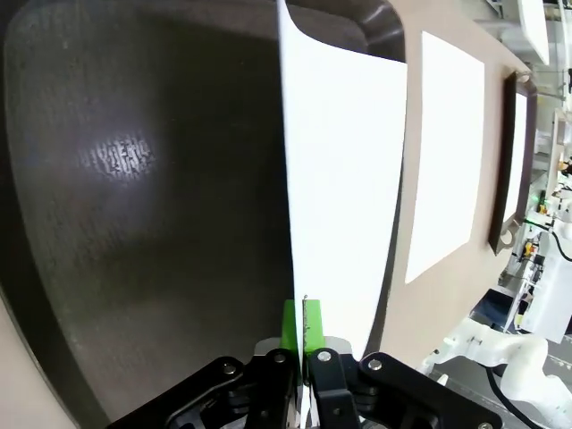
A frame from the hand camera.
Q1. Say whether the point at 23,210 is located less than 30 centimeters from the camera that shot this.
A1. Yes.

